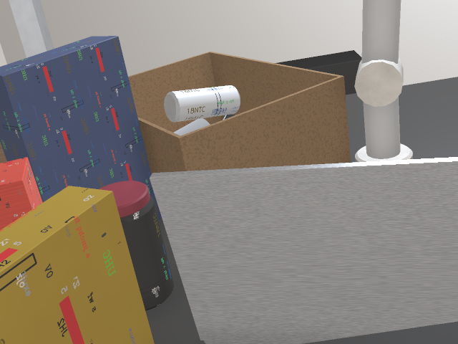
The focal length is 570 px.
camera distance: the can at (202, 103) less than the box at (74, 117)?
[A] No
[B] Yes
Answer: [A]
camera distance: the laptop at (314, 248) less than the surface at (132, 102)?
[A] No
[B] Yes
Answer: [B]
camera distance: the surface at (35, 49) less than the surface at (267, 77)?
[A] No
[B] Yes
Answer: [A]
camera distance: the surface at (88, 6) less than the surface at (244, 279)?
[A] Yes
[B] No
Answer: [B]
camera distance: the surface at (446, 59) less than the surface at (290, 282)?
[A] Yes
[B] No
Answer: [B]
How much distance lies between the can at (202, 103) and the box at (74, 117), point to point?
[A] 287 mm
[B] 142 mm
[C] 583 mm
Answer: [A]
